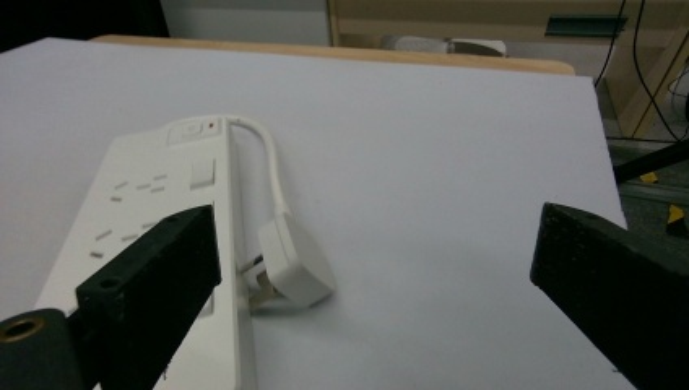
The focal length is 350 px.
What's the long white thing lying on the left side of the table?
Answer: A power strip
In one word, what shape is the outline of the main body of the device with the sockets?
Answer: Rectangular
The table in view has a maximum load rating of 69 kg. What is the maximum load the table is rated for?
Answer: The table is rated for a maximum load of 69 kg.
depth of the white plug at pixel (294, 270)
Measure in cm. Format: JSON
Answer: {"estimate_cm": 14.6}
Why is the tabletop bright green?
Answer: It isn't green; it's white.
